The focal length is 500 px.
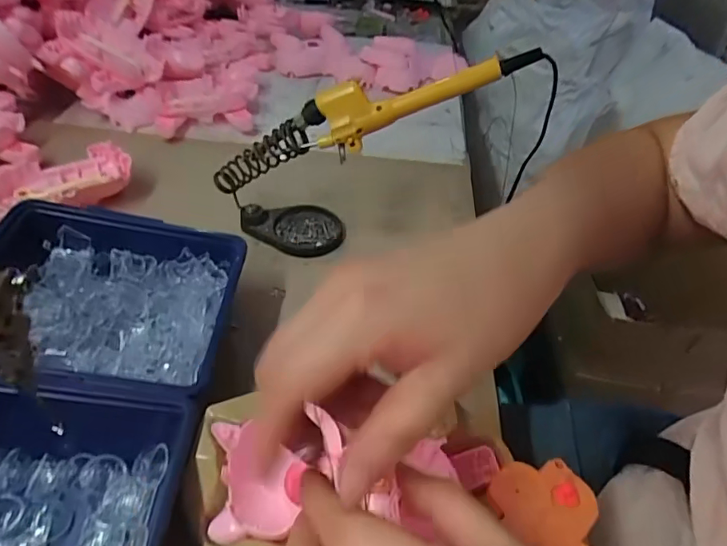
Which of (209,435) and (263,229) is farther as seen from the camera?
(263,229)

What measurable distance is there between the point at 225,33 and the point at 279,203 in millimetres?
383

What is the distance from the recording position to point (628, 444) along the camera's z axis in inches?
15.10

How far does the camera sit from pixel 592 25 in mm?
968

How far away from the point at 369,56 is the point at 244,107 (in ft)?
0.671

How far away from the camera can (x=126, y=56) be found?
587 mm

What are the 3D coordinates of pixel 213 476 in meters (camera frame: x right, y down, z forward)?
(-0.080, 0.109, 0.263)

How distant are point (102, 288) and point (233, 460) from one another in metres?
0.180

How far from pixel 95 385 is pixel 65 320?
0.083 m

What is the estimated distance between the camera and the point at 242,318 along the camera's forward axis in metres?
0.377

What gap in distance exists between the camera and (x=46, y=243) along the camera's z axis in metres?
0.360

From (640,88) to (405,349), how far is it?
3.378 feet

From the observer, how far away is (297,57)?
71.8 cm

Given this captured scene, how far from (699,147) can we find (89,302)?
1.306ft

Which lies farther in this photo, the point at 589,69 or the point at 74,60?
the point at 589,69

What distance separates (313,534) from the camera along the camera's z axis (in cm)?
17.1

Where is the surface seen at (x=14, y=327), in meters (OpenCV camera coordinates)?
(-0.119, 0.019, 0.170)

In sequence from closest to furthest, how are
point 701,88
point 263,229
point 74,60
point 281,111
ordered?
1. point 263,229
2. point 74,60
3. point 281,111
4. point 701,88

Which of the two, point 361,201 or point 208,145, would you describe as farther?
point 208,145

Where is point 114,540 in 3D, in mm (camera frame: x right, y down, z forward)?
(-136, 146, 268)

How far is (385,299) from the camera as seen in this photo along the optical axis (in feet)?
0.539

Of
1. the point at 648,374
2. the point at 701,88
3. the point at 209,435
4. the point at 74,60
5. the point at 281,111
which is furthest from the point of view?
the point at 701,88

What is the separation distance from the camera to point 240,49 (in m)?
0.722
